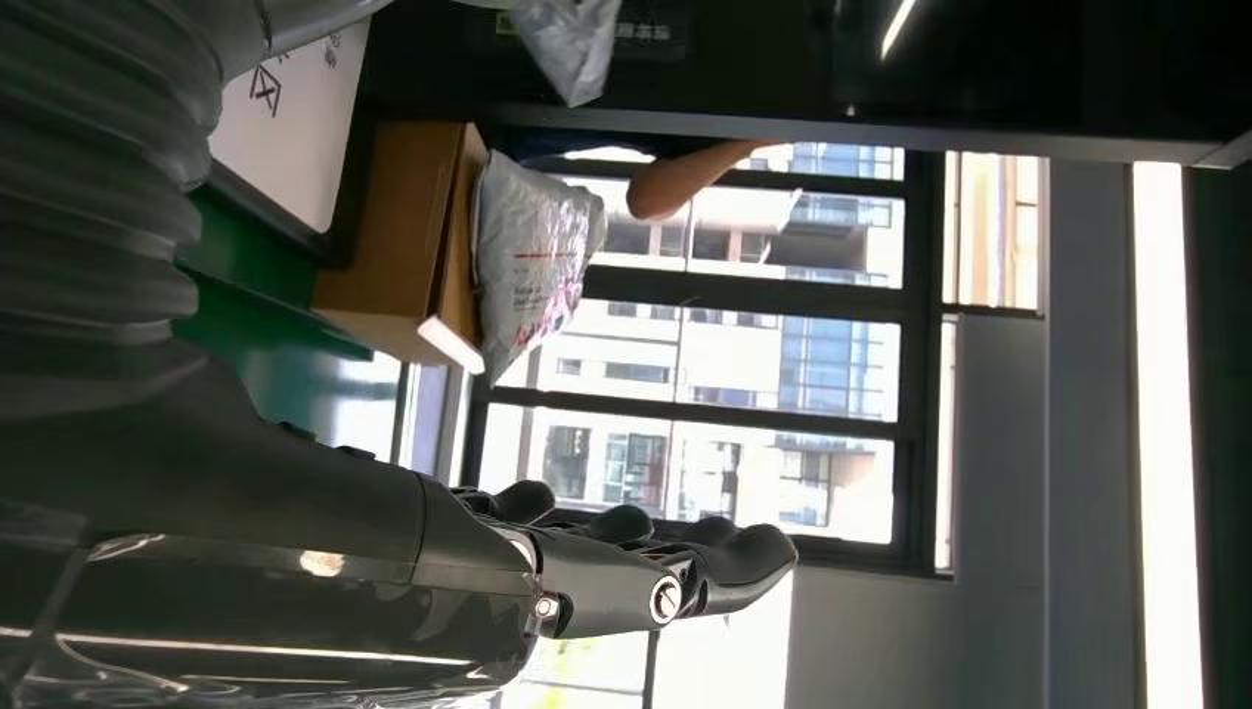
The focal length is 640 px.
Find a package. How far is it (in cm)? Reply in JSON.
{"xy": [541, 225], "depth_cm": 69.5}
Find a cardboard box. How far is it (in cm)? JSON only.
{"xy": [402, 302], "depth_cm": 59.9}
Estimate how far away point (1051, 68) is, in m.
0.560
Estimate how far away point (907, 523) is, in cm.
306.2
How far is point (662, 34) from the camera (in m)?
0.590
